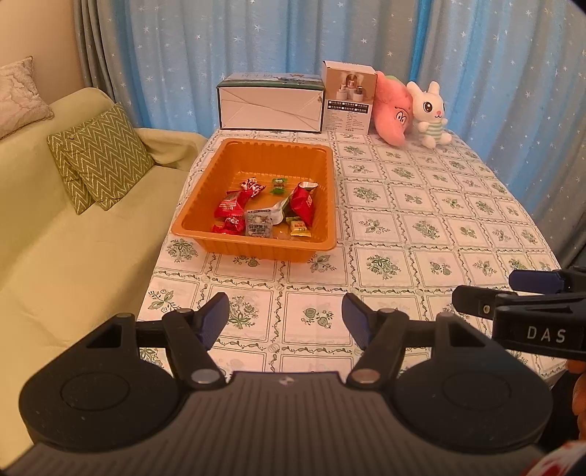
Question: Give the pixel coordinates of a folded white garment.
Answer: not in this picture

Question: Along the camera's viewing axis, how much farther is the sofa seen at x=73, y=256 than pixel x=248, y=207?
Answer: around 29.0 cm

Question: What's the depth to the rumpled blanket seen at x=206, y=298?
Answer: not found

